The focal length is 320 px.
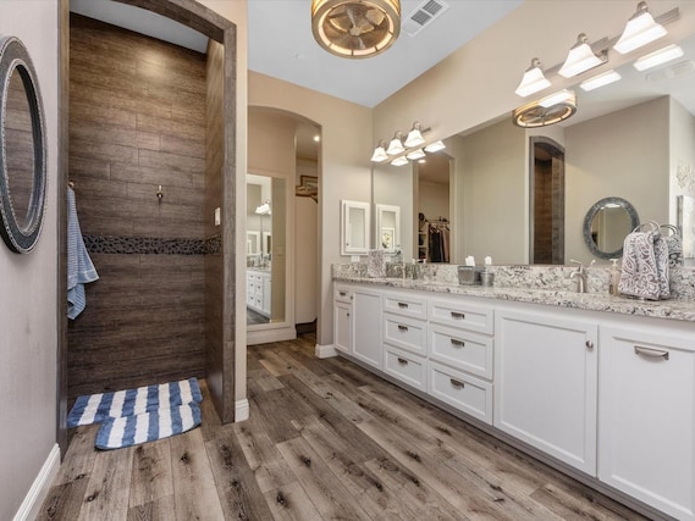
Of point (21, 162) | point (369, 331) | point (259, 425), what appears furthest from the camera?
point (369, 331)

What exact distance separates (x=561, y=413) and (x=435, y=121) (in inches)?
100

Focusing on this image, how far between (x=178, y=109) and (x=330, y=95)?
5.10 feet

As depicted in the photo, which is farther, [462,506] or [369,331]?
[369,331]

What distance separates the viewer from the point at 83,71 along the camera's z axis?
2.54m

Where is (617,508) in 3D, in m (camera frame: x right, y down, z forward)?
(1.15, 1.06, 1.35)

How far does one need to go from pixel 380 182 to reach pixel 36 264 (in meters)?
3.01

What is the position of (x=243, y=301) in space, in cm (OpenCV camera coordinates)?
(-68, 27, 217)

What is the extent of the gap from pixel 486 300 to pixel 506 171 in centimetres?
115

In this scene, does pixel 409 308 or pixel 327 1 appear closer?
pixel 327 1

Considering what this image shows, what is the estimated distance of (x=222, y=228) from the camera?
214cm

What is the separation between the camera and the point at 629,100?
180 centimetres

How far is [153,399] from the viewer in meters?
2.45

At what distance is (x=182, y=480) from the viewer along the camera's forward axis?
1591mm

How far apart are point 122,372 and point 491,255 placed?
3075 millimetres

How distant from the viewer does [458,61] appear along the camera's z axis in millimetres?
2776

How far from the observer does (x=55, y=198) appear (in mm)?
1676

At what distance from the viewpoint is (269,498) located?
1.46 metres

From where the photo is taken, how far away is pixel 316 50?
2.84 metres

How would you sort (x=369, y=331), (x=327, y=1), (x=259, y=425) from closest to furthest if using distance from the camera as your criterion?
(x=327, y=1) → (x=259, y=425) → (x=369, y=331)

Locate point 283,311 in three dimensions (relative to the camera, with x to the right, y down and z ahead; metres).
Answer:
(-0.84, 0.68, 4.35)

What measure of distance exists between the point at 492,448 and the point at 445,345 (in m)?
0.63

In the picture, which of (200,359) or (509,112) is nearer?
(509,112)
